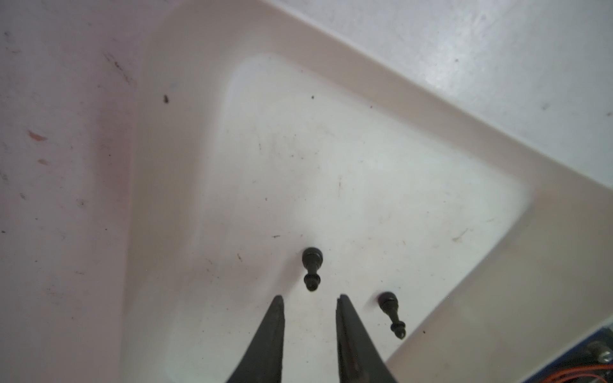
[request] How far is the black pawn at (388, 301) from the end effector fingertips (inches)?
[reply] About 2.6 in from the black pawn at (388, 301).
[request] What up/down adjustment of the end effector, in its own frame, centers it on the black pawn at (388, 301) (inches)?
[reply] Shift 1.2 in down.
